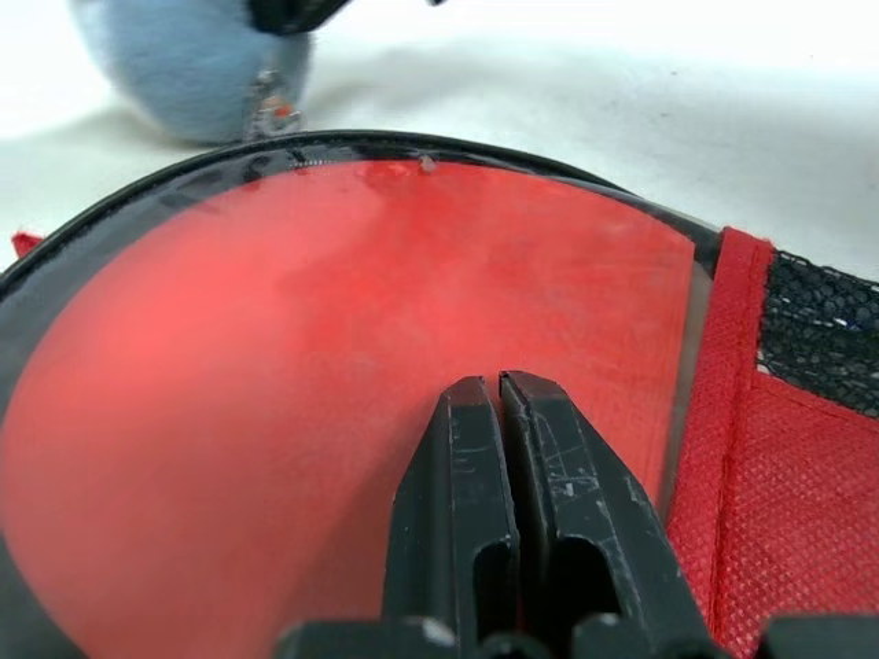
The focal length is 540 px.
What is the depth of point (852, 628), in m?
0.05
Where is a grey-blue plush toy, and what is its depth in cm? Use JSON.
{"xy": [214, 78], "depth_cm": 18.3}
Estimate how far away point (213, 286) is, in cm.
13.0
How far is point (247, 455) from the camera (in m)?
0.10
